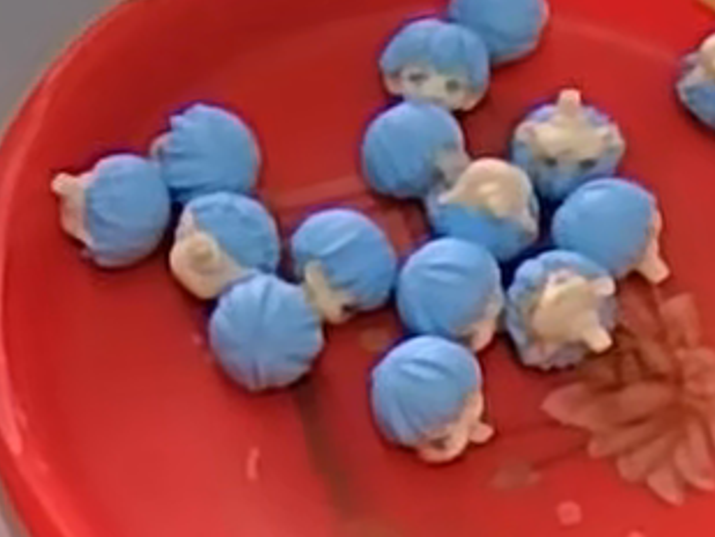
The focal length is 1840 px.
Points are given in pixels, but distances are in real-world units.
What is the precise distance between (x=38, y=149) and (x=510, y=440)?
0.14m

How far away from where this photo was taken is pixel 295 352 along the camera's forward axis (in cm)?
44.6

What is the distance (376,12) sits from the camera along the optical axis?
527 millimetres

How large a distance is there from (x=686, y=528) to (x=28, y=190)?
185 millimetres

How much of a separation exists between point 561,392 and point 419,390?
44mm

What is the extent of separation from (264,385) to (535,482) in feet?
0.23

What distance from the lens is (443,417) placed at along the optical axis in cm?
43.5

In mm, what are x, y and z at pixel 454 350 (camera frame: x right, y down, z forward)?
(23, 20, 442)

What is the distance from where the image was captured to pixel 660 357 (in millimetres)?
468

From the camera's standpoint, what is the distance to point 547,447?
45.2cm

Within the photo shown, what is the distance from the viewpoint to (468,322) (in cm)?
45.2

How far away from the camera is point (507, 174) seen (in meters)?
0.47

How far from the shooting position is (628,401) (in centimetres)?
46.1

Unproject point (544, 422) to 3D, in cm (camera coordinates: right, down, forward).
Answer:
(4.6, 3.8, 45.7)

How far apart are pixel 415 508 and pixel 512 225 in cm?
7.8

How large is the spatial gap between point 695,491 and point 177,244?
141 mm

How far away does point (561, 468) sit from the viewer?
448 millimetres

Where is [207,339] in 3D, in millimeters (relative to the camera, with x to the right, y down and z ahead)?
(-38, 18, 460)
